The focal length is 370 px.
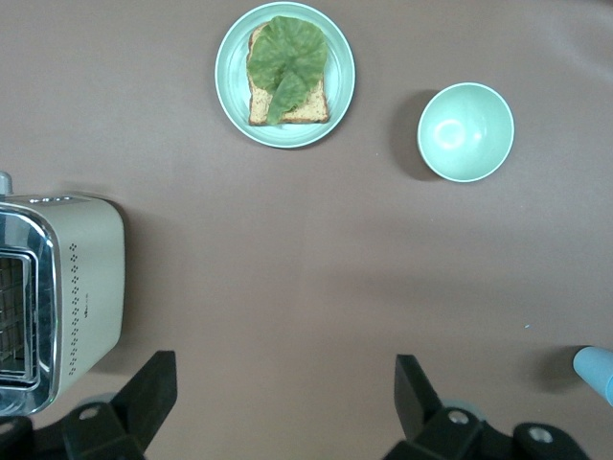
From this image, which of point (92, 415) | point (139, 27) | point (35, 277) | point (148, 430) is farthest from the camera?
point (139, 27)

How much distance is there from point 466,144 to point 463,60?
12.4 centimetres

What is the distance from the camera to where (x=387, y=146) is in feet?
1.866

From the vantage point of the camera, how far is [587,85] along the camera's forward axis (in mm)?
560

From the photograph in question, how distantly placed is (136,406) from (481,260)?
1.918 feet

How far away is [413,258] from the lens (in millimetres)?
595

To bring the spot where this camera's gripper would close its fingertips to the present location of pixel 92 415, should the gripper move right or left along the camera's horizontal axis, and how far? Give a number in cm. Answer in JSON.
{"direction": "left", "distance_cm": 5.1}

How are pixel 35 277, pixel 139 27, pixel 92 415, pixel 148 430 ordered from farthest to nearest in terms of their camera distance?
pixel 139 27
pixel 35 277
pixel 148 430
pixel 92 415

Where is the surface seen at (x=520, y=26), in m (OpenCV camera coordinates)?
(0.313, -0.308, 0.546)

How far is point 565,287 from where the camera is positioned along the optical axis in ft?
1.990

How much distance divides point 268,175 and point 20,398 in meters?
0.420

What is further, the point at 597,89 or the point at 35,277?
the point at 597,89

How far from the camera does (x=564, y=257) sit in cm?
59.9

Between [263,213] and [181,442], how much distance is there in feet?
1.395

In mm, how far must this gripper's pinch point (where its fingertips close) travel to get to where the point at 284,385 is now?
501

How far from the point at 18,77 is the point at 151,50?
201mm

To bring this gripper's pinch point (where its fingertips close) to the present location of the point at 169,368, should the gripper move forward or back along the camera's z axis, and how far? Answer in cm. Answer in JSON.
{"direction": "back", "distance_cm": 2.0}

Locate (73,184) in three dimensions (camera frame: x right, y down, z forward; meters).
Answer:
(-0.366, -0.077, 0.570)

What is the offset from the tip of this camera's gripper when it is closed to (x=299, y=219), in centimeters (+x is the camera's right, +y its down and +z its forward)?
(-0.6, -8.4, 41.9)

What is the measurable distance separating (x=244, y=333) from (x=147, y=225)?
232 mm

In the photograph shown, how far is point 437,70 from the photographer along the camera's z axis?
0.553m

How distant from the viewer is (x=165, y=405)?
0.141 meters

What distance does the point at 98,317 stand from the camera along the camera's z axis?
50.6cm

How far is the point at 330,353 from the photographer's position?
61.8 cm

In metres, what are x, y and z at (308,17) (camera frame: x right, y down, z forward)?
(-0.001, -0.309, 0.527)

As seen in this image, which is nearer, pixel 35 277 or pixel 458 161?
pixel 35 277
